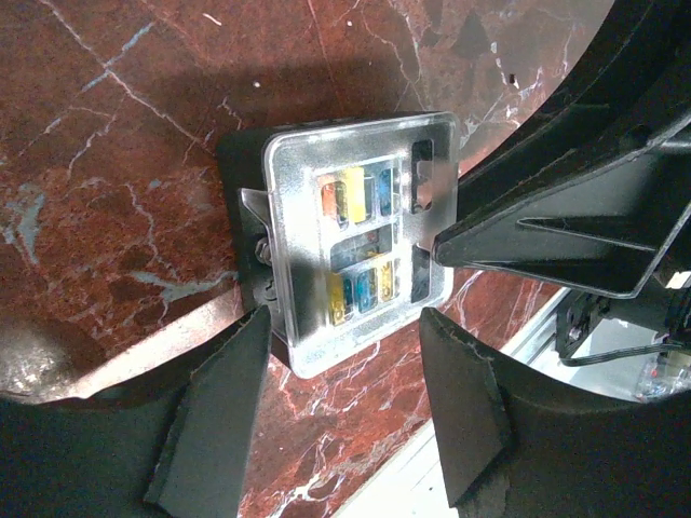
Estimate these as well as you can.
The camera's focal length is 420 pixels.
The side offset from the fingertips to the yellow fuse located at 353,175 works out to 0.008 meters to the right.
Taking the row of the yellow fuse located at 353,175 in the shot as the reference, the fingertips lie below it.
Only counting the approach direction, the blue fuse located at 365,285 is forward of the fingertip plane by 0.011 meters.
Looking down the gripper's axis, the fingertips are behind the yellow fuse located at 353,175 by 0.029 meters.
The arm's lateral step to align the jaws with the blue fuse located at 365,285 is 0.013 meters to the right.
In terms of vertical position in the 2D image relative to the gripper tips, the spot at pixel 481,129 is further up.
